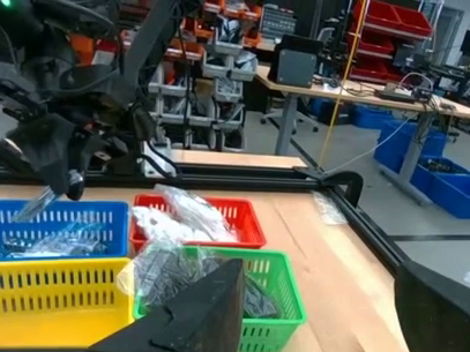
1. Using the red tray near (237, 209) as the origin, is the green tray near (265, 332) up or down along the image's vertical axis?
down
2. Would carrying the green tray near (265, 332) to the red tray near (237, 209) move it farther from the camera or closer to the camera?
farther
3. Would you say the red tray near (237, 209) is to the left of my fingertips?
yes
4. As pictured, is the green tray near (265, 332) to the left or the right of the gripper fingers?
left
